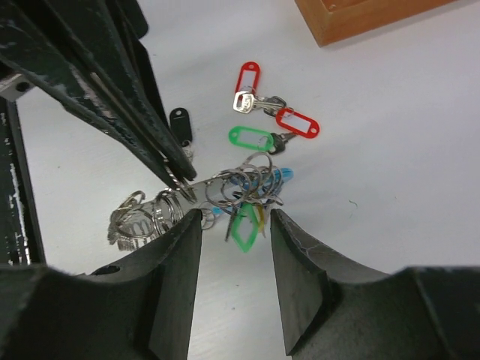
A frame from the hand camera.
What's the distance between the green tagged key at pixel <244, 136> and the red tag at pixel <289, 119>? 2.0 inches.
How wide does the hand have to open to take the green tagged key at pixel <244, 136>? 0.9 inches.
how long is the red tag at pixel <289, 119> actually, not in the image 1.9 inches.
If I'm looking through this camera, how far away is the green tagged key at pixel <244, 136>? 12.3 inches.
Could you tell me how long the green tagged key at pixel <244, 136> is in the real world? 1.9 inches.
Can you tell how far the red tag at pixel <289, 119> is from the camera? 12.2 inches.
